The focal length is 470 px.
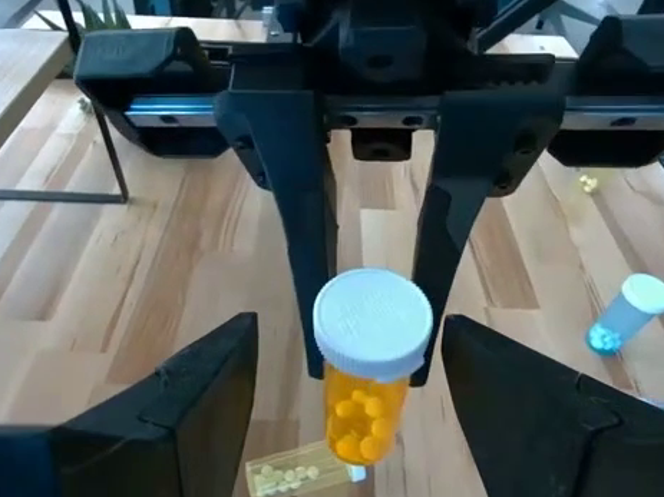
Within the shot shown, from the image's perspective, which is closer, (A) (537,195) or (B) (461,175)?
(B) (461,175)

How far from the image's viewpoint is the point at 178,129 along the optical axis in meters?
0.180

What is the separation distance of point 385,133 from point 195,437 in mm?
131

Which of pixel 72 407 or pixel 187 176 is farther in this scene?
pixel 187 176

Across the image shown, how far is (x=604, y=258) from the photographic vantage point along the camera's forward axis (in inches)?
15.64

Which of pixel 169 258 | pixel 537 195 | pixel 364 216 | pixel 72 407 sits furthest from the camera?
pixel 537 195

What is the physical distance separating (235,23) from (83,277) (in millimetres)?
466

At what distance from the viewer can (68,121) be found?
489 mm

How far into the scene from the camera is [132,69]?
155 mm

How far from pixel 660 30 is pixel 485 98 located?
50mm

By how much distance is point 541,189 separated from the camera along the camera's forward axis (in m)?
0.456

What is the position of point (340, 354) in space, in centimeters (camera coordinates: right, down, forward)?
(0.2, 2.2, 9.5)

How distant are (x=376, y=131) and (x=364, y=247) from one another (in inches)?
8.97

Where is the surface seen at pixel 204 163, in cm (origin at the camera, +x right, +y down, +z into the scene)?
(-12.5, -8.3, 45.3)

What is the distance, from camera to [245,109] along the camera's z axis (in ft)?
0.441

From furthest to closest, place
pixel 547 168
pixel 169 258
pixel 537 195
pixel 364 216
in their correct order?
pixel 547 168 > pixel 537 195 > pixel 364 216 > pixel 169 258

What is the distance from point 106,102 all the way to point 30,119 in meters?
0.410

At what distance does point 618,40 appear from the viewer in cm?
13.0

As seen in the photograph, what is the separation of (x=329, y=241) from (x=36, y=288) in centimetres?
29.3

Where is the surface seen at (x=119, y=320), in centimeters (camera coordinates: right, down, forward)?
(-15.2, 5.2, 32.7)

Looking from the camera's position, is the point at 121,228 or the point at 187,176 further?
the point at 187,176

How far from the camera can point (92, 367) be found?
0.987 ft

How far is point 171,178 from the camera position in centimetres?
43.5
